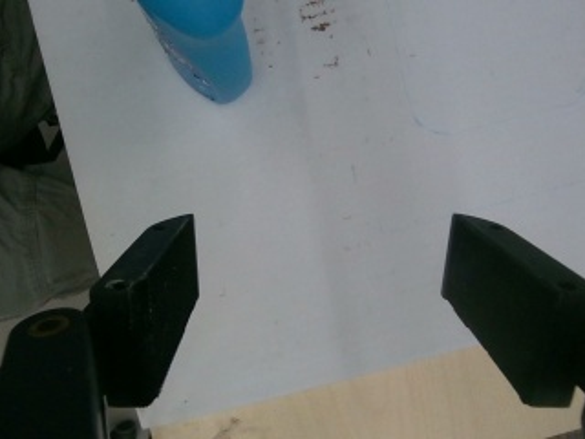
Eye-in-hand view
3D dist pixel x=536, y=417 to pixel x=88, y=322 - 0.458 m
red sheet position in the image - not in the image
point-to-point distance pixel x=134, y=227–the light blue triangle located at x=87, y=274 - not found
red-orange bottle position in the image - not in the image
